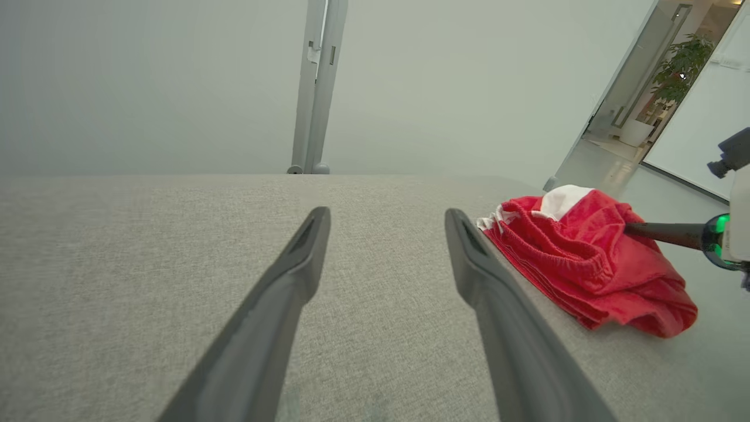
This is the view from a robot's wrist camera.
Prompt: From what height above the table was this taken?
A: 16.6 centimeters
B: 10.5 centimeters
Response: A

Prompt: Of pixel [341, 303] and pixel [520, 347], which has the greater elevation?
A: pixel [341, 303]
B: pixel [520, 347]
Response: B

